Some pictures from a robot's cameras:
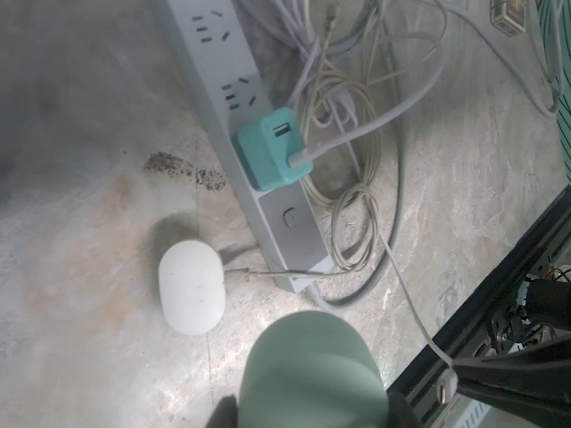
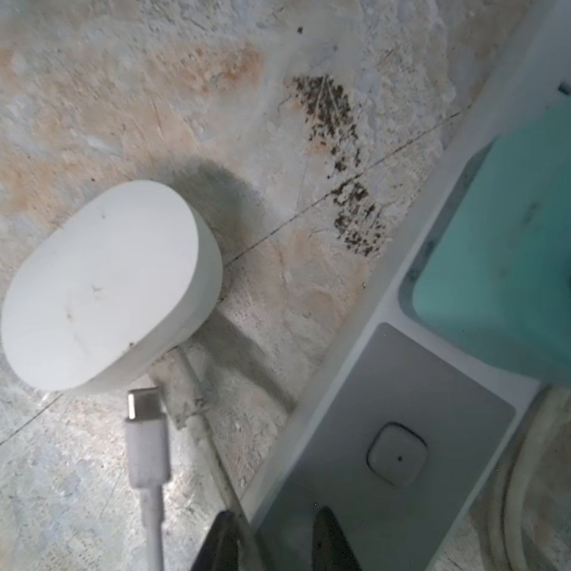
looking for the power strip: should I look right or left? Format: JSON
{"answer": "right"}
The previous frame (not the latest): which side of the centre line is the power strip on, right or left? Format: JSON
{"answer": "left"}
